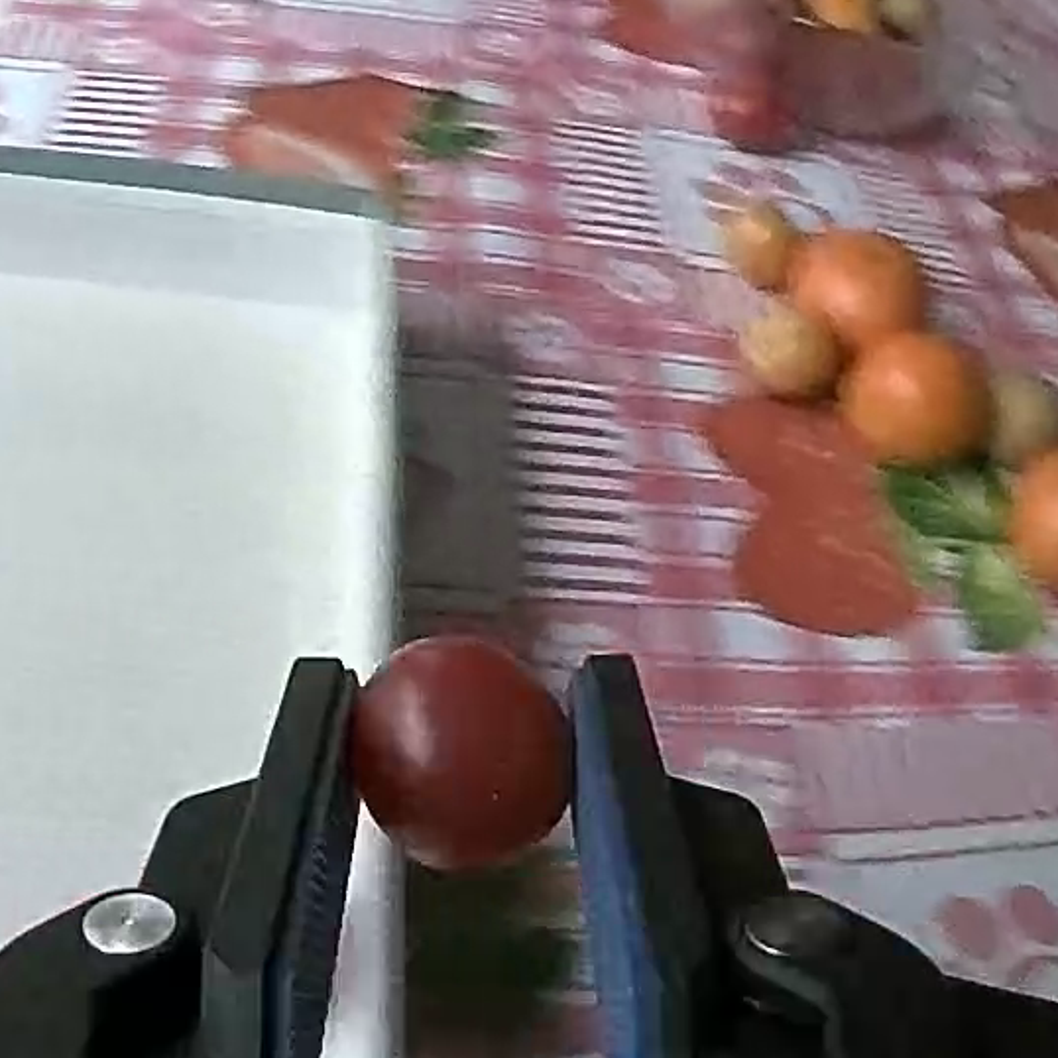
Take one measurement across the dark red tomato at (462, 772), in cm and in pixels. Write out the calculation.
Physical span ≈ 2.3 cm
Endpoints: (462, 634), (462, 872)
Span in the image = 872 - 634 = 238 px
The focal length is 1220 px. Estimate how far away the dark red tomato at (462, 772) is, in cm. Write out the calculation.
Distance = focal length · physical span / span in the image = 1220 · 2.3 / 238 = 11.8 cm
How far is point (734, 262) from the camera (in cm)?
33.2
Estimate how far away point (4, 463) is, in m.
0.24
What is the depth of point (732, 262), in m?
0.33
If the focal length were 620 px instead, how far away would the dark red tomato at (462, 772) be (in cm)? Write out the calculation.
Distance = focal length · physical span / span in the image = 620 · 2.3 / 238 = 6.0 cm
